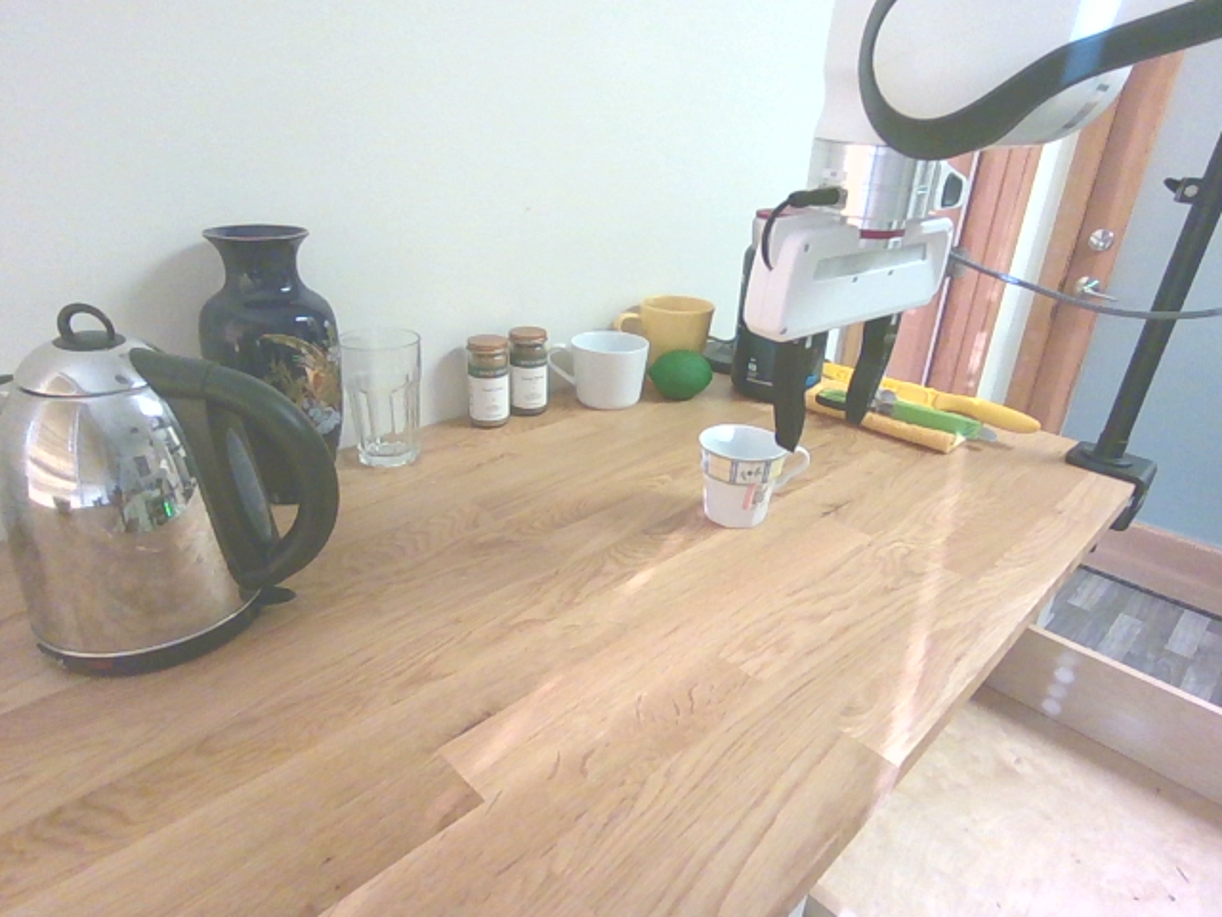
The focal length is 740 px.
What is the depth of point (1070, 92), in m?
0.386
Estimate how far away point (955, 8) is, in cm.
34.3
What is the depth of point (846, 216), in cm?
51.3
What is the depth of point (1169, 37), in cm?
30.6
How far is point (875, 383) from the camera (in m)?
0.618
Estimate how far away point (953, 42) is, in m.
0.347
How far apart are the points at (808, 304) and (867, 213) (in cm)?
7.1
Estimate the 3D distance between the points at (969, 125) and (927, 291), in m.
0.247
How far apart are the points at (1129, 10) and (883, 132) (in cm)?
11.5
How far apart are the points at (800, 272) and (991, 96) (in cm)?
16.0
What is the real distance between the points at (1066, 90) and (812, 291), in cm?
17.7
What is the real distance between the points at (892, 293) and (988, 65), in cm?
23.5
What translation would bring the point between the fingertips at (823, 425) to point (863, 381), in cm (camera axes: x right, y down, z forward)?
3.5, -3.7, 0.5
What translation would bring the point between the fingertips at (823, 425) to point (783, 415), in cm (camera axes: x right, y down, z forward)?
-4.2, -0.6, -3.5
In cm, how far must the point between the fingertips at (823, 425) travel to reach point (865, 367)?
5.9
